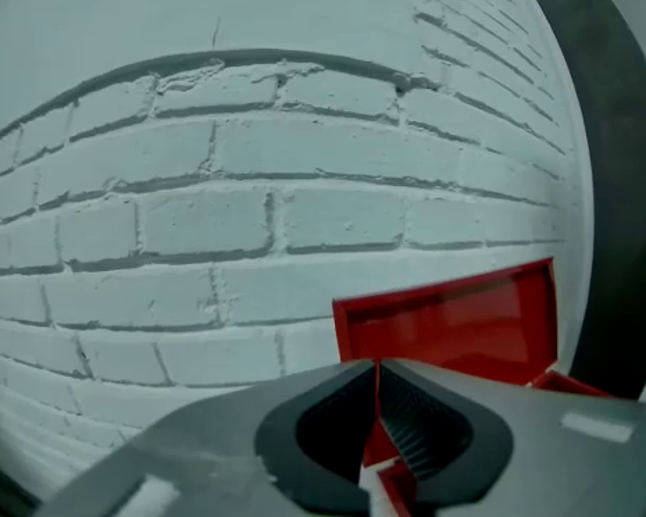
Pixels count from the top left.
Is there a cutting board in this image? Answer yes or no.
No.
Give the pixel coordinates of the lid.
(454,324)
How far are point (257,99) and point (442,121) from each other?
19.2 centimeters.
